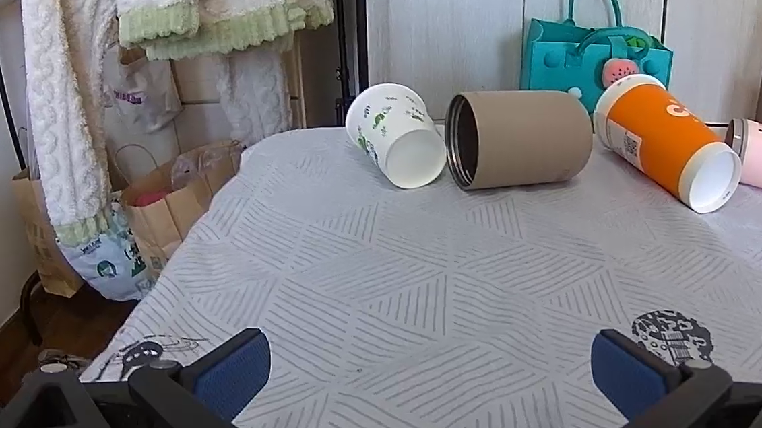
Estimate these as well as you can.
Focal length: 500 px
[request] Claim one: the orange paper cup located at x=665, y=142 sits left of the white printed paper cup located at x=395, y=134. Claim two: the orange paper cup located at x=665, y=142 sits right of the white printed paper cup located at x=395, y=134. Which claim is false, the first claim or the second claim?
A) the second claim
B) the first claim
[reply] B) the first claim
[request] Suppose a toss meant for the brown tumbler hit the orange paper cup located at x=665, y=142 instead. Did it go wide to the left or right of the target, as seen by the camera?
A) left
B) right
[reply] B) right
[request] If the white printed paper cup located at x=395, y=134 started tipping sideways toward the brown tumbler, which side of the white printed paper cup located at x=395, y=134, left or right as the camera sees it, would need a brace?
A) right
B) left
[reply] A) right
